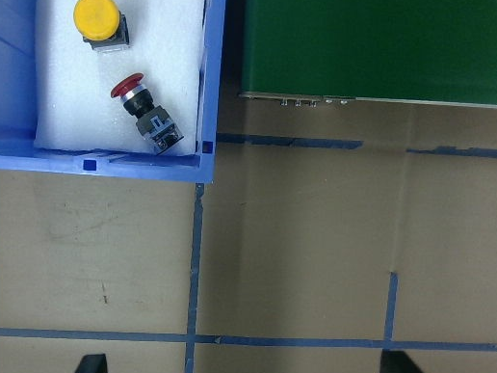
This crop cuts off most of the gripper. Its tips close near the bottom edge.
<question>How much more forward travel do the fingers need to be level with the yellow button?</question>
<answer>24.0 cm.</answer>
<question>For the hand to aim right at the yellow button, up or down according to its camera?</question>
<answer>Up.</answer>
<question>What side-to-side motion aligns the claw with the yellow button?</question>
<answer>Left by 10.6 cm.</answer>
